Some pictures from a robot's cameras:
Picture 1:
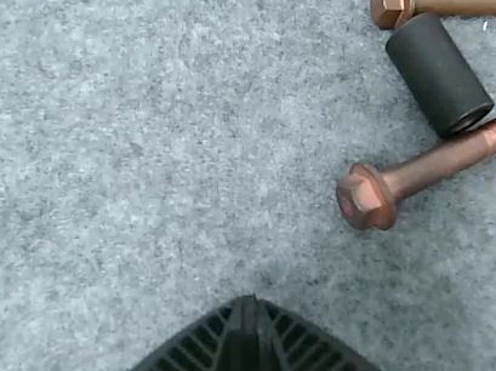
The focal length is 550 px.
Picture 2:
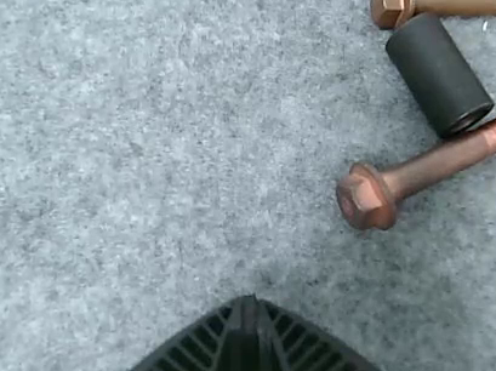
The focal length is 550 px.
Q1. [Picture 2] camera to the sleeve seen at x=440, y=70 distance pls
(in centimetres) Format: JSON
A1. {"value_cm": 15.9}

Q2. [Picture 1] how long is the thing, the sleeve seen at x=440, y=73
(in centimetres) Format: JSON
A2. {"value_cm": 3.6}

